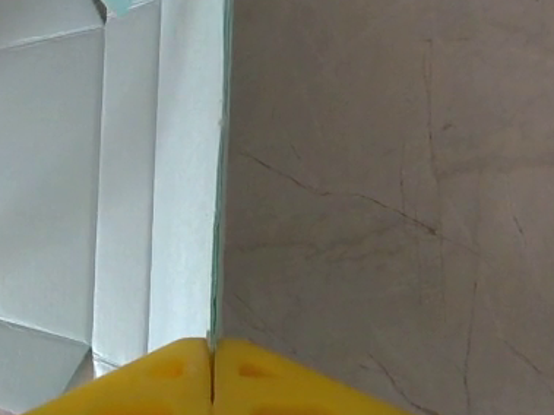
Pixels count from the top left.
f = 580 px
* **range delta point (53, 6) minus point (192, 401) (cm):** 17.0
* **the thin card @ (41, 183) camera distance (cm):** 24.9
* **3D distance between the thin card @ (41, 183) and point (393, 319) (cm):** 16.1
